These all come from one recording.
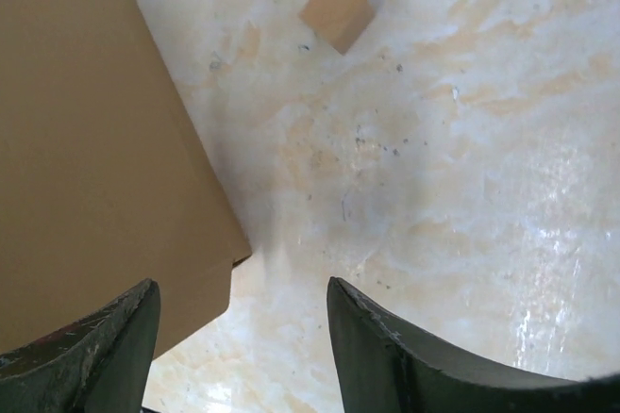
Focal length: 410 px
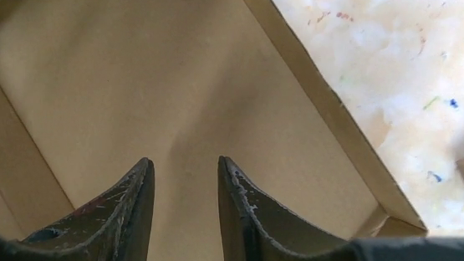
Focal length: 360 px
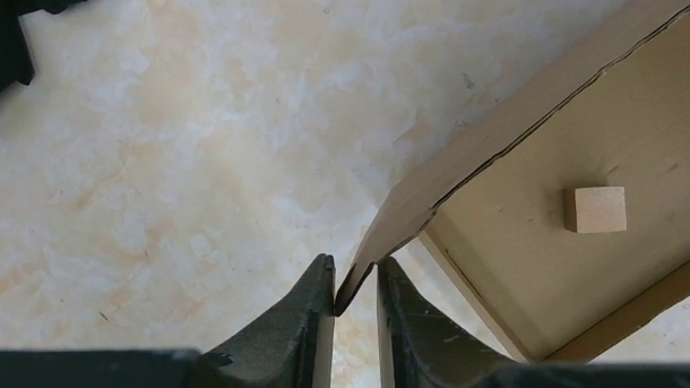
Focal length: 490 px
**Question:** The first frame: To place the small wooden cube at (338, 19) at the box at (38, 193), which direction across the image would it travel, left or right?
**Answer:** left

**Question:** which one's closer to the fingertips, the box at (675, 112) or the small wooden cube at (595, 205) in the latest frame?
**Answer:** small wooden cube

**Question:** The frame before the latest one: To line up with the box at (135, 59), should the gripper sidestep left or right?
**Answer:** left

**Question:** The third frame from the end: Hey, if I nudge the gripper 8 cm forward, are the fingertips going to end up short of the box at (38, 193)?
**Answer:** no

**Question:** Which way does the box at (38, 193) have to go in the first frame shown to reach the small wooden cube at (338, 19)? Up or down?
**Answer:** up

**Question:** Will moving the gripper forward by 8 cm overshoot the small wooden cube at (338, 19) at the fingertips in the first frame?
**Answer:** no

